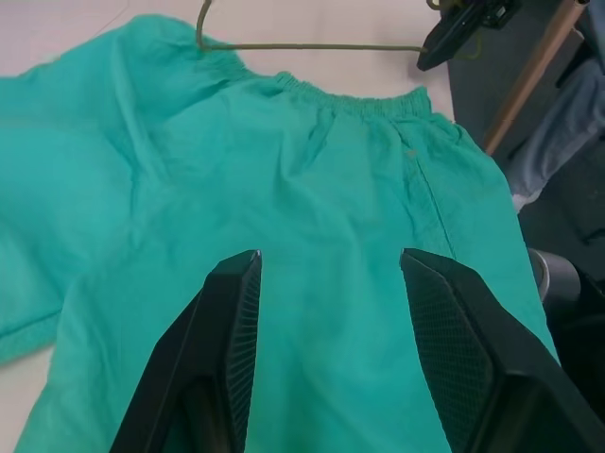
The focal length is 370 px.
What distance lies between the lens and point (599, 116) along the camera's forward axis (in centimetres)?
101.0

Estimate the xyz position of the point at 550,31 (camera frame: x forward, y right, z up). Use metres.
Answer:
(0.652, 0.440, 0.351)

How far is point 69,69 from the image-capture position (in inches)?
11.64

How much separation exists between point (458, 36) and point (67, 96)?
32.2 cm

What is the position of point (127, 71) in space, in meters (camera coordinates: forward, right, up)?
(0.284, -0.135, 0.122)

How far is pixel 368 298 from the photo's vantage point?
0.652ft

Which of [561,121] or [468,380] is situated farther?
[561,121]

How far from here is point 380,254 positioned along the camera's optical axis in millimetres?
220

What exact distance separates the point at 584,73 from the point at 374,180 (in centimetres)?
111.7

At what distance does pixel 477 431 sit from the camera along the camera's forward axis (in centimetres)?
6.4

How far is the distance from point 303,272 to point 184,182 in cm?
9.4

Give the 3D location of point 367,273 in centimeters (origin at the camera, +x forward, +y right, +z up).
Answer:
(20.6, 3.6, -2.5)

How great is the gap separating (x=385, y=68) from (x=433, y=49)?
0.050 metres

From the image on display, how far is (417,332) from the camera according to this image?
0.094 meters

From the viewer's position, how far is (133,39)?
30.3cm

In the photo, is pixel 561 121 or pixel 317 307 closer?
pixel 317 307

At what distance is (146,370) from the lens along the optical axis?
0.208ft

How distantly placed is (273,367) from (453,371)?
12.1cm

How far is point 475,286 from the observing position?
0.074 metres

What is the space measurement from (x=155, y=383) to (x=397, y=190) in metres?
0.221

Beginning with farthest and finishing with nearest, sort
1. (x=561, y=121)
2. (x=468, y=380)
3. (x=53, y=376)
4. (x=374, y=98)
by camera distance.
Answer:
(x=561, y=121) > (x=374, y=98) > (x=53, y=376) > (x=468, y=380)

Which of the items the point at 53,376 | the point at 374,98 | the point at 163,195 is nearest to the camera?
the point at 53,376

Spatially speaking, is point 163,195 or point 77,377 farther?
point 163,195
